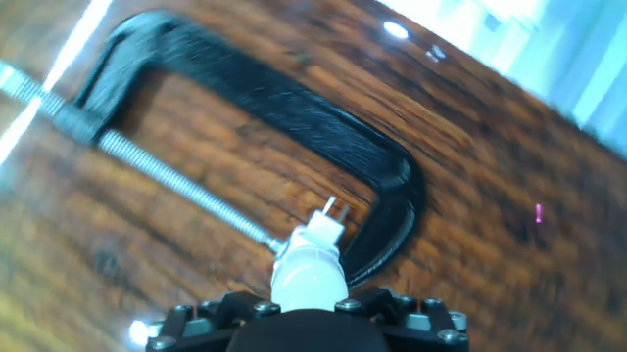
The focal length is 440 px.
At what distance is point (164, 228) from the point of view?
385 mm

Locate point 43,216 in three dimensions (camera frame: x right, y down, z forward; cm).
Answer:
(-23.7, 3.9, 38.6)

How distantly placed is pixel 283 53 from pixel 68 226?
239 millimetres

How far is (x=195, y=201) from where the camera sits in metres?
0.36

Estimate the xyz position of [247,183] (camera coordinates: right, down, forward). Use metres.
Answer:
(-0.060, 0.010, 0.384)

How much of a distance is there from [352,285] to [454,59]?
0.21 metres

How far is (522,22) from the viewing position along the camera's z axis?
1.238 feet

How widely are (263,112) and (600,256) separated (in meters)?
0.31

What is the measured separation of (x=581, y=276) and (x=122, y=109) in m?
0.42

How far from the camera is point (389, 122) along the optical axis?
0.38 m

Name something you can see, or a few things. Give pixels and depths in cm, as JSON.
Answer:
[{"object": "bulb", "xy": [308, 274], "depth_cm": 24.7}]

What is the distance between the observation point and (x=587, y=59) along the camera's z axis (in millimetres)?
379

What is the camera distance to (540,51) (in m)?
0.38

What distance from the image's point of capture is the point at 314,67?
14.92 inches

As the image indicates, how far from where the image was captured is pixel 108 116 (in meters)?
0.36
